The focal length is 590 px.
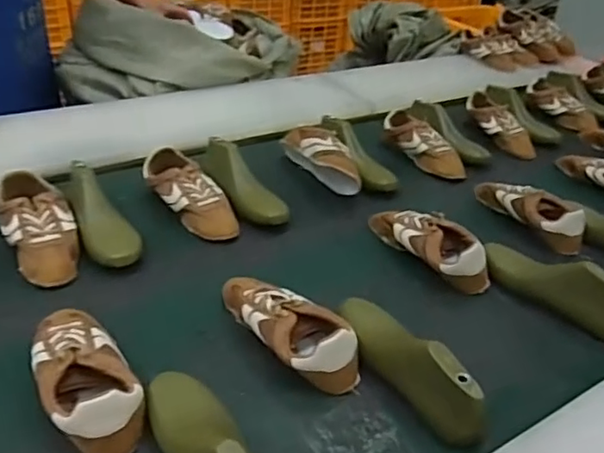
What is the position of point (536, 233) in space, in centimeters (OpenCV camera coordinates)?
(42.0, 1.3, 103.4)

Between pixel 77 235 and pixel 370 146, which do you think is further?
pixel 370 146

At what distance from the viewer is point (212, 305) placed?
0.844 metres

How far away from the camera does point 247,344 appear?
0.797 meters

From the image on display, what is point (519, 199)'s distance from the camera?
1062 mm

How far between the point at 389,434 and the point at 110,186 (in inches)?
25.84

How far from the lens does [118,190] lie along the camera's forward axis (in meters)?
1.057

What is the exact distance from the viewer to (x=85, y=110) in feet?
4.058

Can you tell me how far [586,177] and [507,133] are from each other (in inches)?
8.54

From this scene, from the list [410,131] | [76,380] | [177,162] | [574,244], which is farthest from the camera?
[410,131]

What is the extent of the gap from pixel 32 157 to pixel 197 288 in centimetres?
44.9

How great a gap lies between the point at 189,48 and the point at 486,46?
0.917m

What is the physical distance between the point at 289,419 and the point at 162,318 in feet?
0.780

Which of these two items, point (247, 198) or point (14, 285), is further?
point (247, 198)

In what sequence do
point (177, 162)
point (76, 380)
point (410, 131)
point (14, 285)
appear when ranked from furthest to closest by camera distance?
point (410, 131)
point (177, 162)
point (14, 285)
point (76, 380)

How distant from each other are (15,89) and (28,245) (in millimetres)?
633

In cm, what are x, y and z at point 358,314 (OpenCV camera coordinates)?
(7.5, 11.7, 77.3)

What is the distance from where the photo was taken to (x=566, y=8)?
2092mm

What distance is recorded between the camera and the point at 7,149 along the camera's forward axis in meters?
1.095

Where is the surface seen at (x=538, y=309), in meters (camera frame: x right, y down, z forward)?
(0.372, 0.131, 0.905)

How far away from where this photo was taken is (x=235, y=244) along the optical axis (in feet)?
3.280

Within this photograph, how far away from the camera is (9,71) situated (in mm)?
1348

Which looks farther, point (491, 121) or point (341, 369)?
point (491, 121)
